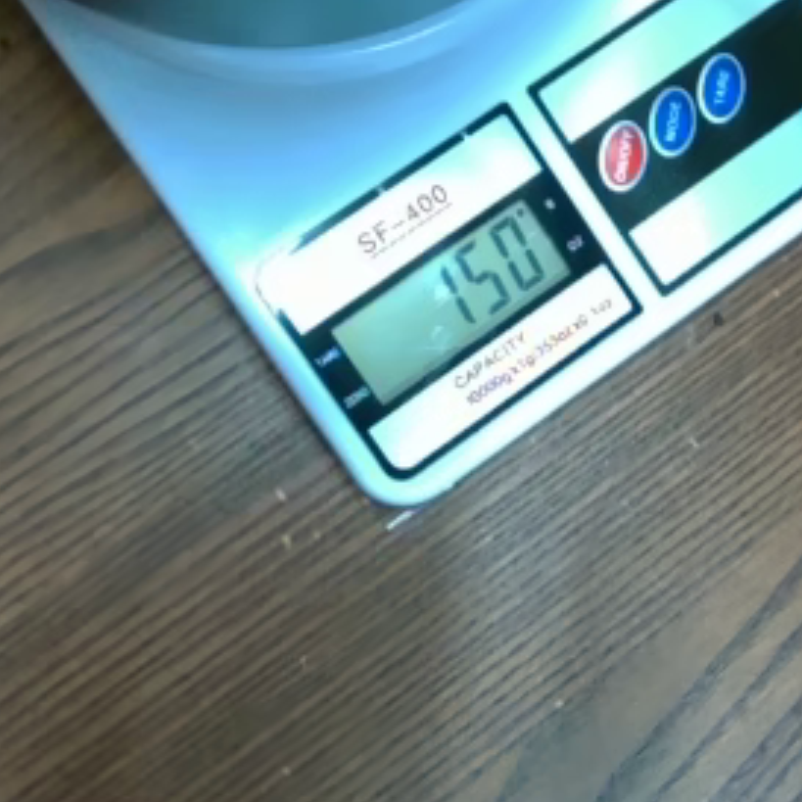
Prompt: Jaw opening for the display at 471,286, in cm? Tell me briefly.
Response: Looks like 2.1 cm.

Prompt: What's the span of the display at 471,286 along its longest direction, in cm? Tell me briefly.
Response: I make the display at 471,286 about 5.1 cm.

